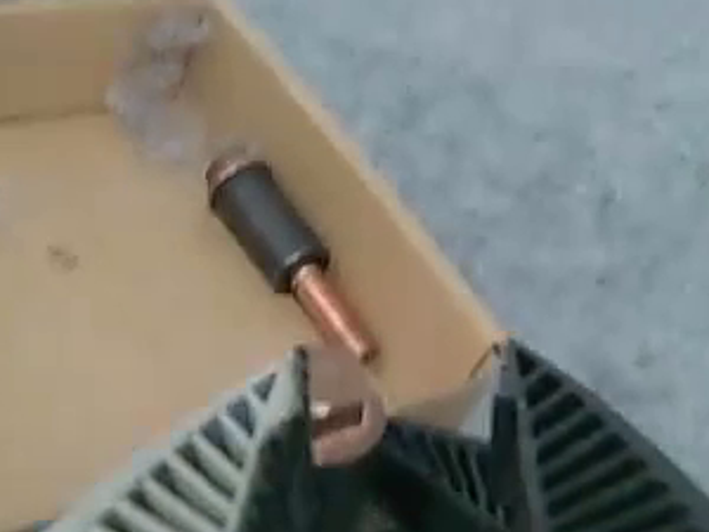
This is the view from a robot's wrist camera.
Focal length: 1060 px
| the surface at (76,195) depth | 33cm. |
| greater camera distance (the surface at (473,313), the surface at (632,171)) | The surface at (632,171). |
| distance the surface at (3,34) to the surface at (632,171) | 25cm. |
